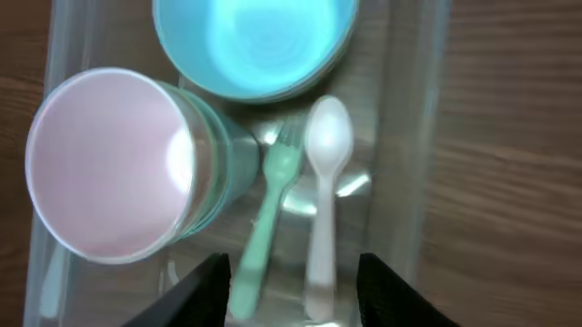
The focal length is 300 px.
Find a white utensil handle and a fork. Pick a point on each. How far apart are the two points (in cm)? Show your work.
White utensil handle: at (320, 285), depth ≈ 22.2 cm
Fork: at (284, 158), depth ≈ 22.3 cm
Difference across the image ≈ 10.0 cm
Depth difference = 22.3 - 22.2 = 0.1 cm
Distance = √(difference across the image² + depth difference²) = √(10.0² + 0.1²) = 10.0 cm
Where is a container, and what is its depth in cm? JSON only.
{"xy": [84, 293], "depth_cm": 26.6}
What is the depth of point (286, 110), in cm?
22.8
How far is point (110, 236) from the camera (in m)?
0.128
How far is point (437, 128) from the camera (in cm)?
20.7
